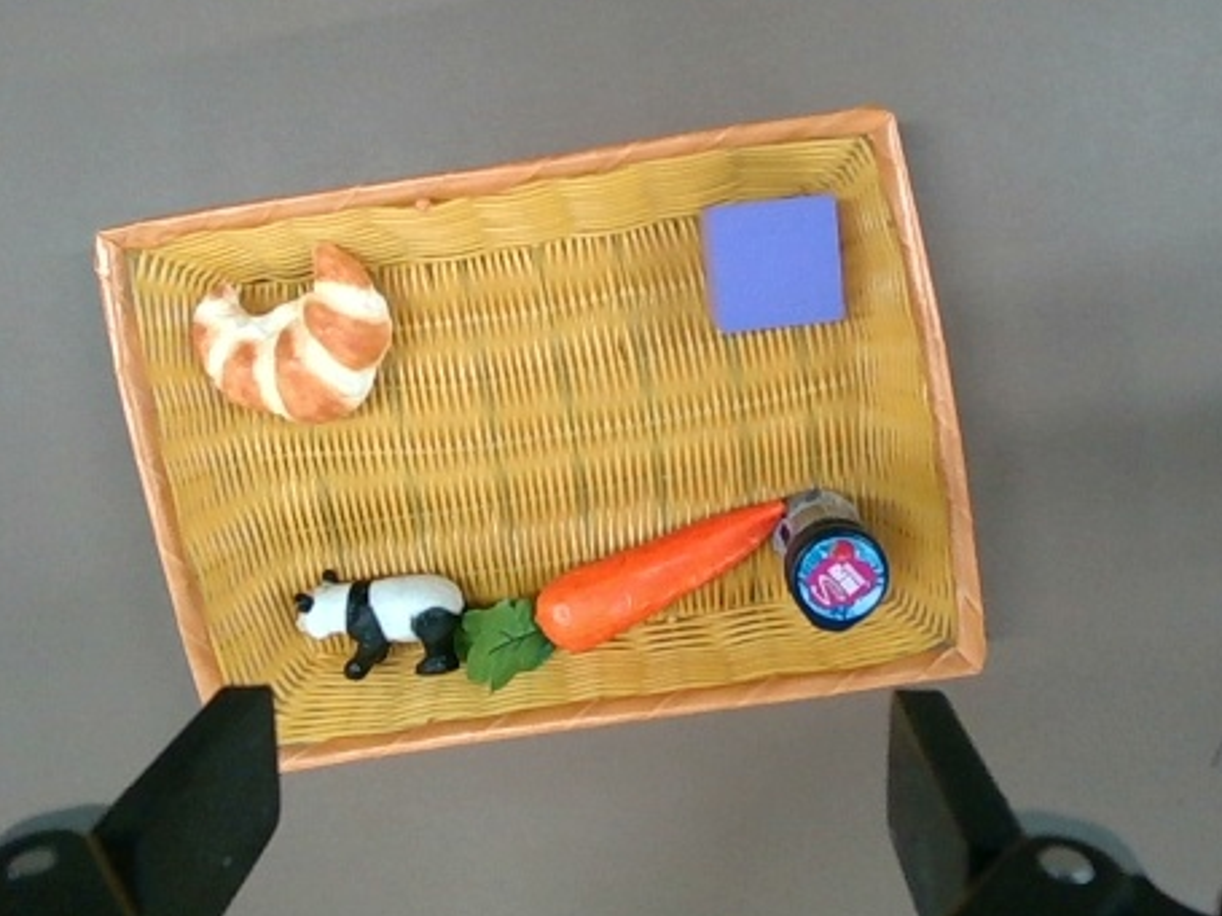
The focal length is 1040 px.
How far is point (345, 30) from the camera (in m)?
0.55
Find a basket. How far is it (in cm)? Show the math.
Pixel: (559, 415)
Edge pixels: (152, 511), (950, 384)
Apparent span = sqrt((950 - 152)^2 + (511 - 384)^2) = 808 px
Actual span ≈ 39.6 cm
Depth = focal length * actual span / apparent span = 1040 * 39.6 / 808 = 51.0 cm
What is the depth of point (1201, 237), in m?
0.56
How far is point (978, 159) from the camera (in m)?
0.56
